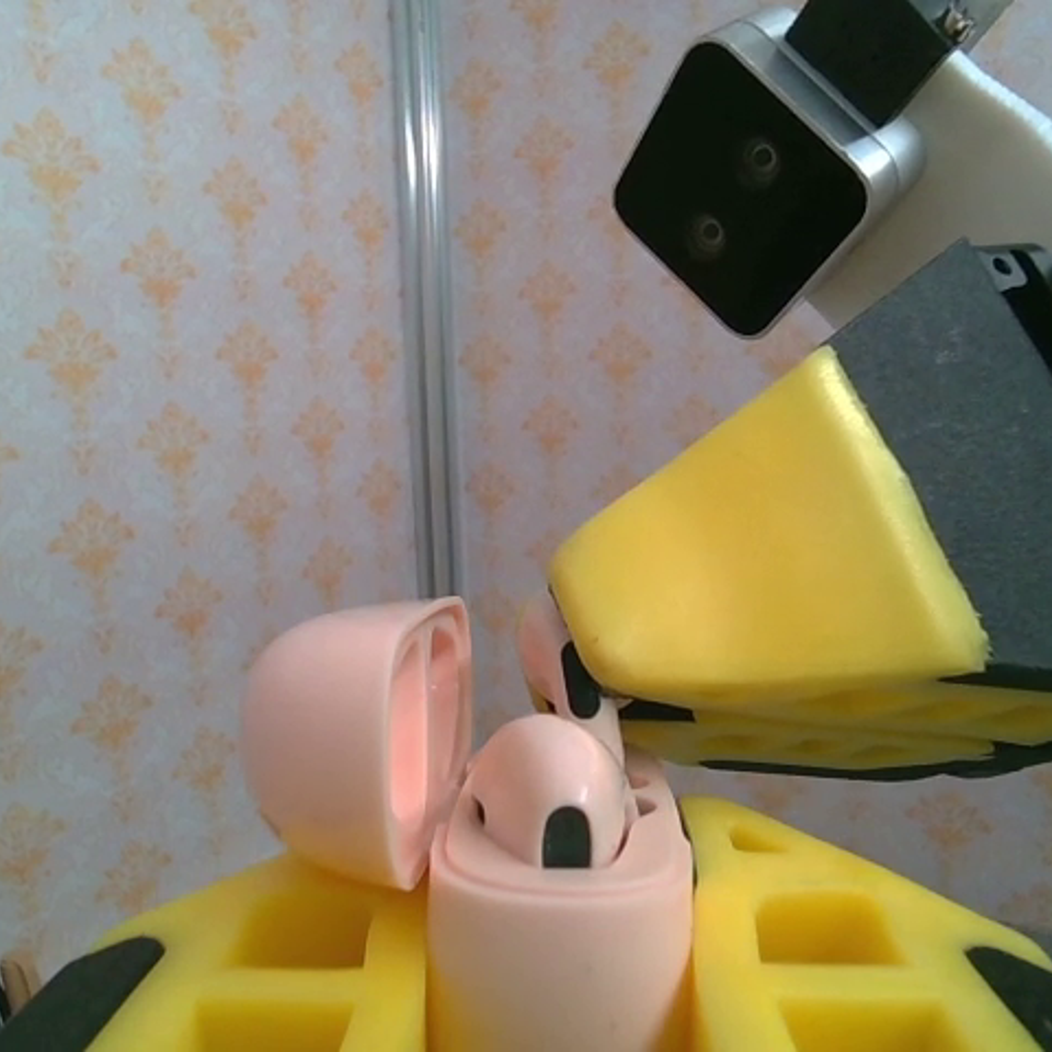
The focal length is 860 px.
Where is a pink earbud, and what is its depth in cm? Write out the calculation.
Position in the image: (546, 790)
Endpoints: (513, 855), (593, 734)
Span in the image = √((593 - 513)² + (855 - 734)²) = 145 px
Actual span ≈ 1.1 cm
Distance from the camera = focal length × actual span / span in the image = 860 × 1.1 / 145 = 6.5 cm
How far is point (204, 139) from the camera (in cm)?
63.2
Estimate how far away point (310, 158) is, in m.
0.717
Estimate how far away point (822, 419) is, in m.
0.082
